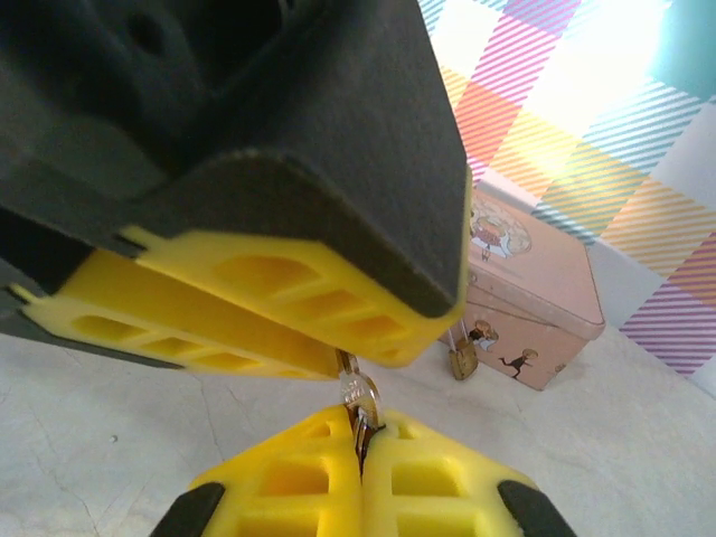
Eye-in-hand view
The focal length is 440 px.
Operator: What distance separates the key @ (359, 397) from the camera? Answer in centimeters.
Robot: 8.6
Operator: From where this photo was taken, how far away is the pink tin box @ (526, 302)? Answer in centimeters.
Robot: 35.6
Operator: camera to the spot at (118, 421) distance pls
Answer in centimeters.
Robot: 25.1
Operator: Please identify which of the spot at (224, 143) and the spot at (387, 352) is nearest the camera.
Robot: spot at (224, 143)
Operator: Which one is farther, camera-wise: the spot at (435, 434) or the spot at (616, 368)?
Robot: spot at (616, 368)
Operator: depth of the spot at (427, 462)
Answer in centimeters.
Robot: 7.1
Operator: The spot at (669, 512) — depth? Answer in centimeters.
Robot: 33.6
